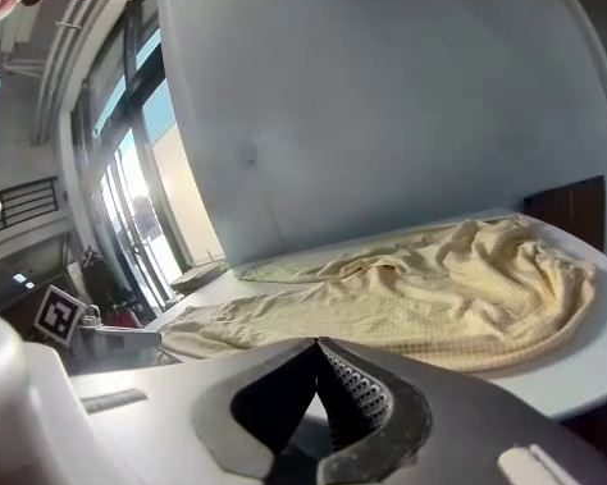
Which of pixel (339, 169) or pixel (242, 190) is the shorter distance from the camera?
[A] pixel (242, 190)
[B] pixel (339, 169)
B
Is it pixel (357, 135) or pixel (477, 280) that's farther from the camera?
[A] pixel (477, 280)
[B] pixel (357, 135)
B
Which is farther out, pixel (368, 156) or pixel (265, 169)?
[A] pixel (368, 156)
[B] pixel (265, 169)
B
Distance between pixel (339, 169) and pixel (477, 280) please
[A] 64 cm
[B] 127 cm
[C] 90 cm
A
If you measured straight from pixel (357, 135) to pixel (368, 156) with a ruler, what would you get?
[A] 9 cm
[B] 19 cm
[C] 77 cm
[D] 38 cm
A
